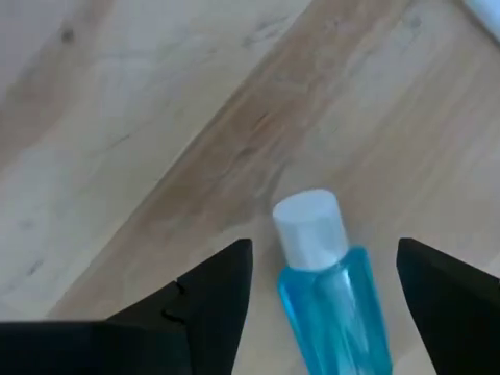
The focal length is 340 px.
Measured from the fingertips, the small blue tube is 2.2 centimetres away.
